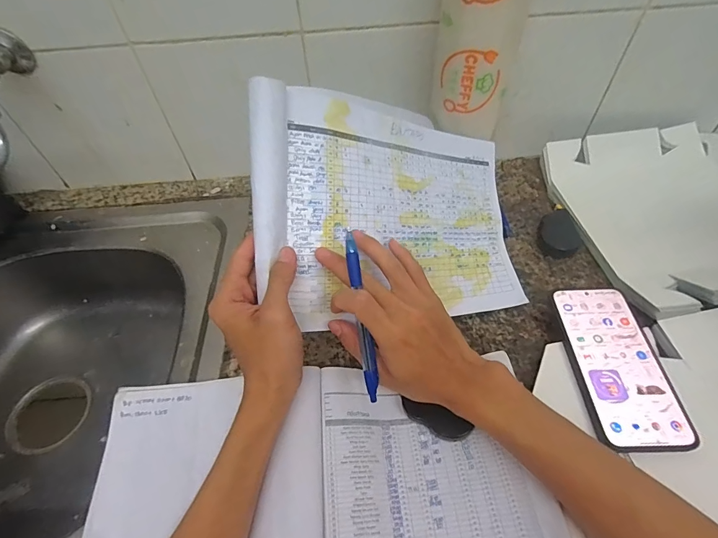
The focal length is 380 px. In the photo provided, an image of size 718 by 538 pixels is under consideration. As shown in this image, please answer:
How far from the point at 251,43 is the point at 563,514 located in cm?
57.0

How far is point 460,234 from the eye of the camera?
0.444 metres

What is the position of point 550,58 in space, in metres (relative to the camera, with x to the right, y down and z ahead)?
(0.254, -0.280, 0.502)

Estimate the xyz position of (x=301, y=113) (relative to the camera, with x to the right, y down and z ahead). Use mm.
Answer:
(-50, -134, 324)

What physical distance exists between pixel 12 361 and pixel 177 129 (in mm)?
423

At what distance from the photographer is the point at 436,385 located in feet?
1.061

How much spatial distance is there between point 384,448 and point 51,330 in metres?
0.564

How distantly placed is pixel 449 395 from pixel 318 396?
12.1cm

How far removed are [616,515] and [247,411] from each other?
10.92 inches

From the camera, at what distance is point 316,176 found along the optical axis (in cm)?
33.4

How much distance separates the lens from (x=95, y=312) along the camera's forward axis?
24.14 inches

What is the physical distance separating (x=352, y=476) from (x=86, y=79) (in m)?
0.558

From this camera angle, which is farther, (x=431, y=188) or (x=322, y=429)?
(x=431, y=188)

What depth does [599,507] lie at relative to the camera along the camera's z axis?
0.271 metres

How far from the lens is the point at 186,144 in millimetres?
555

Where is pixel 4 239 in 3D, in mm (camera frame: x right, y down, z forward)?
(-532, -44, 566)

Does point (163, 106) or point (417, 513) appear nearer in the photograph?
point (417, 513)

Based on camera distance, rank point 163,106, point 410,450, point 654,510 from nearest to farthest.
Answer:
point 654,510, point 410,450, point 163,106

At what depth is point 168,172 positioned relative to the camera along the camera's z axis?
1.932ft

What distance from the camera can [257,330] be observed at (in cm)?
29.4

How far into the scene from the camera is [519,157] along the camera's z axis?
1.958ft

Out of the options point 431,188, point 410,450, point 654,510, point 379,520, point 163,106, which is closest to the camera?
point 654,510
